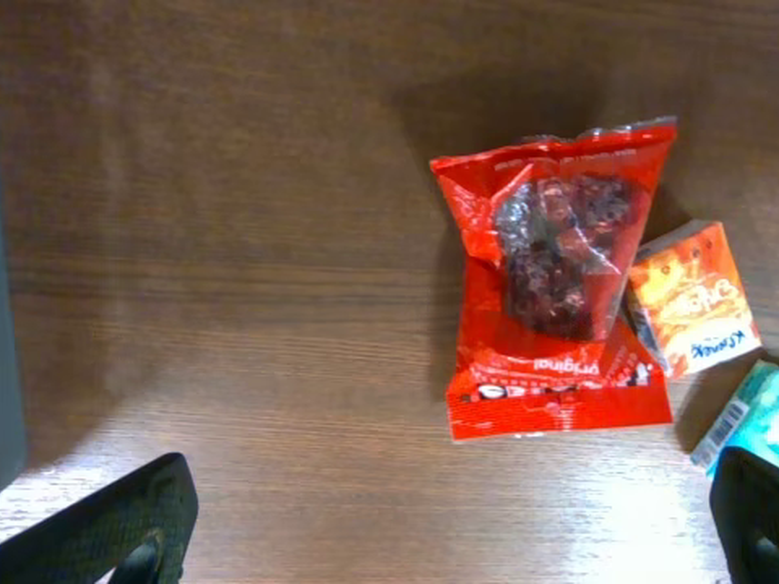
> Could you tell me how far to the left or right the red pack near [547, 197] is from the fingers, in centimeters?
4.1 cm to the right.
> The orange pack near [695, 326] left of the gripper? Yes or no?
no
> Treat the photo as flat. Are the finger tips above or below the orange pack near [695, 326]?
In the photo, the finger tips are below the orange pack near [695, 326].
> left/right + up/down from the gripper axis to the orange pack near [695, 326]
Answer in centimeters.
It's 12.6 cm to the right and 6.6 cm down in the gripper's frame.
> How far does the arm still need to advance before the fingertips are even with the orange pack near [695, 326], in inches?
Roughly 6.7 in ahead of the tips.
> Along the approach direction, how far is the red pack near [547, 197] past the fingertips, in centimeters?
Close to 16.4 cm.
